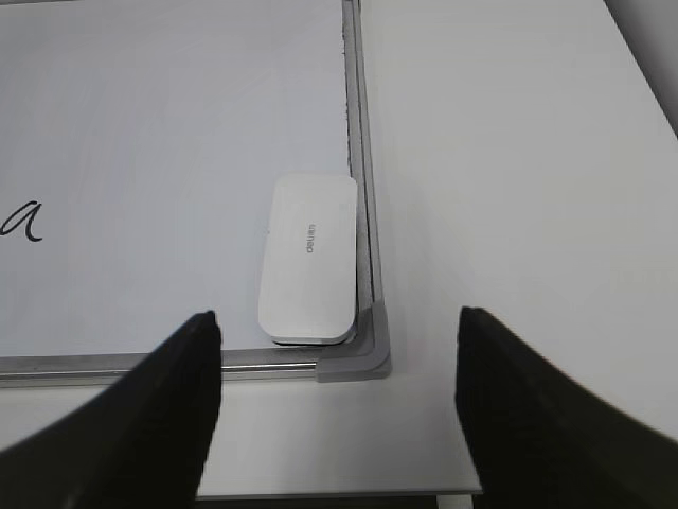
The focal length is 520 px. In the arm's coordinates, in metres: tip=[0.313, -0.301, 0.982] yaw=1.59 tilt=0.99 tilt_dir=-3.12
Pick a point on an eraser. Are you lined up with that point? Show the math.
Eraser: at (310, 260)
Spot straight below the gripper: (334, 478)
Offset right in the image ≈ -0.014 m
Offset up in the image ≈ 0.131 m
Image right, in the arm's axes = (cos(yaw), sin(yaw)) = (cos(1.59), sin(1.59)) = (-0.019, 1.000)
Image up, in the arm's axes = (-sin(yaw), cos(yaw)) = (-1.000, -0.019)
Move = offset right × image right + offset up × image up = -0.014 × (-0.019, 1.000) + 0.131 × (-1.000, -0.019) = (-0.131, -0.016) m
Goal = tip + move = (0.313, -0.301) + (-0.131, -0.016) = (0.182, -0.317) m
Length of the move = √((-0.131)² + (-0.016)²) = 0.132 m
Lined up (within 0.02 m)? 0.132 ≥ 0.02, so no
